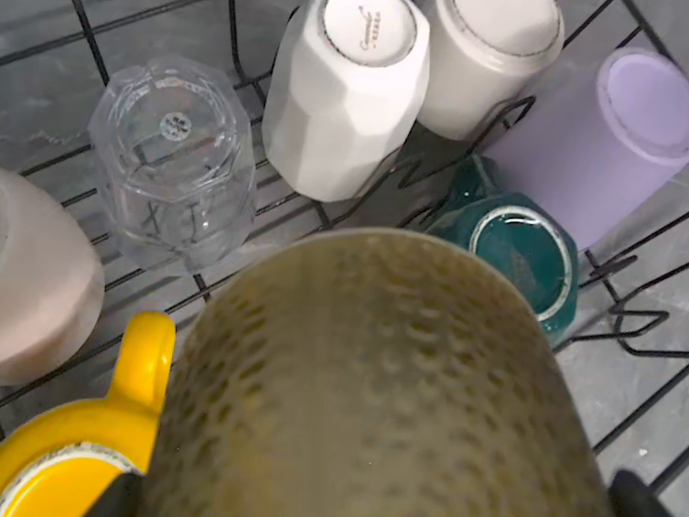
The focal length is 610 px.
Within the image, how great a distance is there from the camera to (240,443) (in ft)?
0.25

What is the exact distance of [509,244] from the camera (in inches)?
10.13

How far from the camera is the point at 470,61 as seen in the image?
1.059ft

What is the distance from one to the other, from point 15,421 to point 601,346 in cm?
34.3

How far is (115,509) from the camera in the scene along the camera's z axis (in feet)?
0.30

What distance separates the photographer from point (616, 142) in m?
0.27

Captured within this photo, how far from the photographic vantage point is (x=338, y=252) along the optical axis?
0.296 ft

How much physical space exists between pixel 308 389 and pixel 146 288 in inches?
11.95

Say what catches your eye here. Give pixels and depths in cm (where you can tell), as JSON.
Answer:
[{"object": "yellow mug", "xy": [45, 496], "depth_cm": 22.0}, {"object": "olive-brown tumbler", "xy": [376, 411], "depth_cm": 7.4}, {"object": "clear glass", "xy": [173, 165]}]

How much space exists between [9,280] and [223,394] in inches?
7.46

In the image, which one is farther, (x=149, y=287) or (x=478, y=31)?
(x=149, y=287)

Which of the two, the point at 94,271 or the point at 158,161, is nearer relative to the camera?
the point at 158,161

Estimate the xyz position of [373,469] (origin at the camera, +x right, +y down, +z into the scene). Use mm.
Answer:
(3, 21, 71)

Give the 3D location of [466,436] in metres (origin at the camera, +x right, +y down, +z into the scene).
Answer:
(0.014, 0.019, 0.074)

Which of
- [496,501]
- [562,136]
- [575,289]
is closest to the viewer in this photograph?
[496,501]

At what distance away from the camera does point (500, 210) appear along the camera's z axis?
258 millimetres

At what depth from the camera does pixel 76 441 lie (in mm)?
226

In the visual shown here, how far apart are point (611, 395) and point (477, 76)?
0.22 metres
